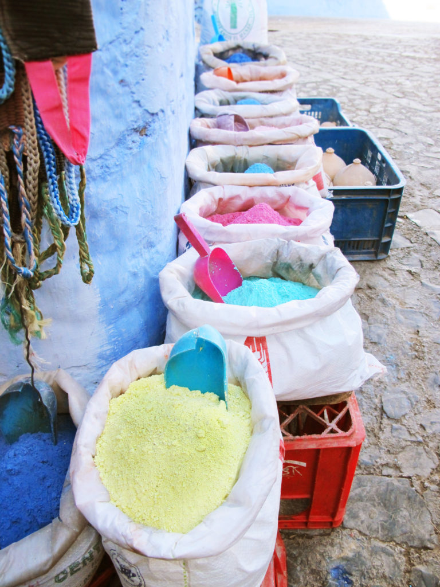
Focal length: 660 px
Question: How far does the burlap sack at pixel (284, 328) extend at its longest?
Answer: 0.56 m

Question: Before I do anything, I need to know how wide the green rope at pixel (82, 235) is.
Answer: 0.02 m

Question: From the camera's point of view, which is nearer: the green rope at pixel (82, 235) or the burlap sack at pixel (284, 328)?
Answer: the green rope

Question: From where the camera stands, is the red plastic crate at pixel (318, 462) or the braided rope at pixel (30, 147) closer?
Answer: the braided rope

